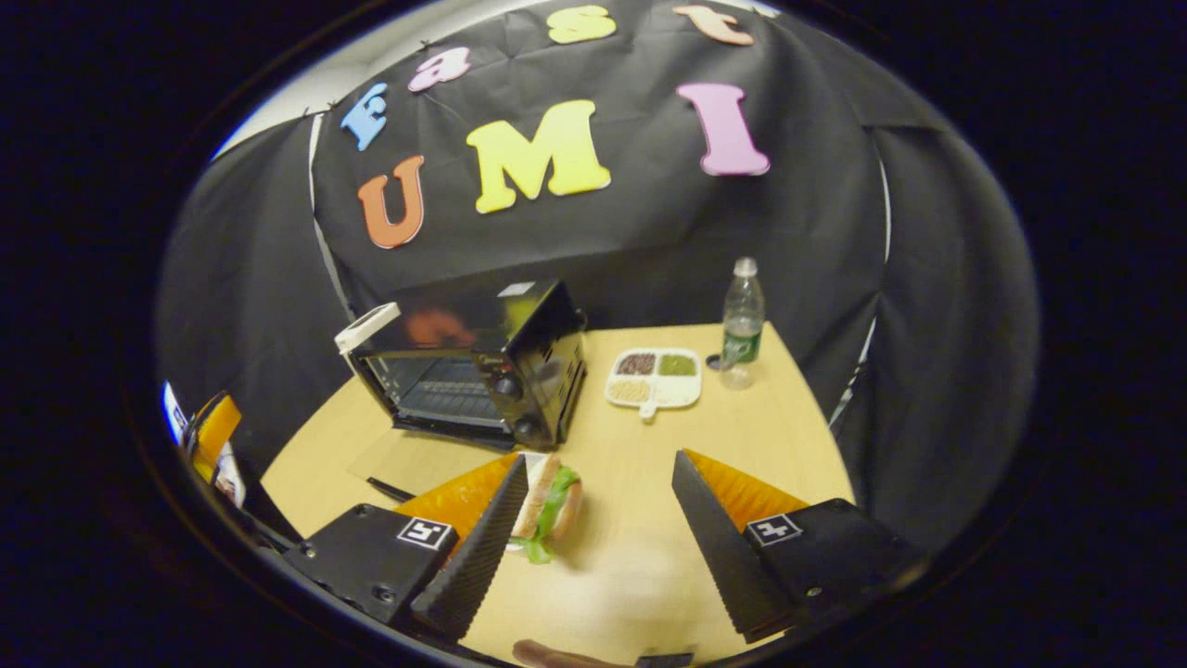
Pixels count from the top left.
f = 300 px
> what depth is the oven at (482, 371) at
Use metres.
0.324 m
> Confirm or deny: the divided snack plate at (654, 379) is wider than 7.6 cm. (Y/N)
Y
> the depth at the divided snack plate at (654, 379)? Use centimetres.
49.2 cm
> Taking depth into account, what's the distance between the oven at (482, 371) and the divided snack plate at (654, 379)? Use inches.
11.2 in
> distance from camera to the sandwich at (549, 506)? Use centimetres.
21.8 cm
